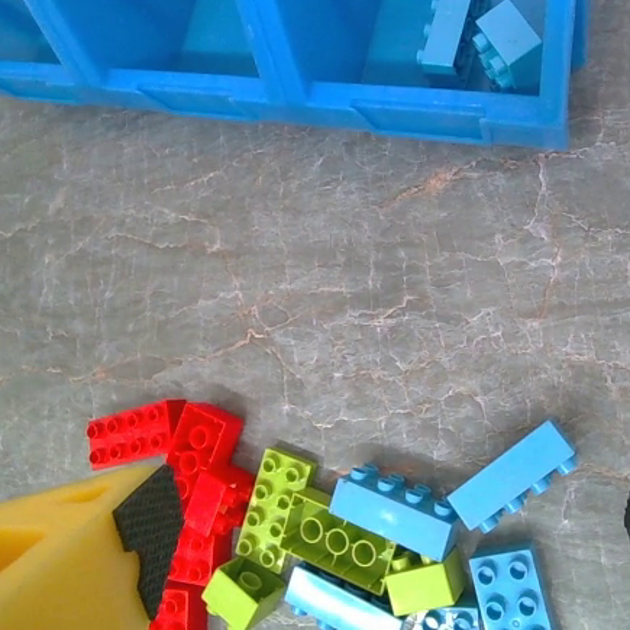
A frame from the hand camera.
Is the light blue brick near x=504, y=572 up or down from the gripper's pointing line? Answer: Down.
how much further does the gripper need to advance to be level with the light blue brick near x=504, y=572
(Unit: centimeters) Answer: 11.5 centimeters.
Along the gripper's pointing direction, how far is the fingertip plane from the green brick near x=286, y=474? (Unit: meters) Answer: 0.174 meters.
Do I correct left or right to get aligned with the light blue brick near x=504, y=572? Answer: Right.
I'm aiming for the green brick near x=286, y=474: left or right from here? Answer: Left.
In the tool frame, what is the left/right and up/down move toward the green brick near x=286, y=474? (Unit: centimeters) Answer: 6.6 centimeters to the left, 17.2 centimeters down.
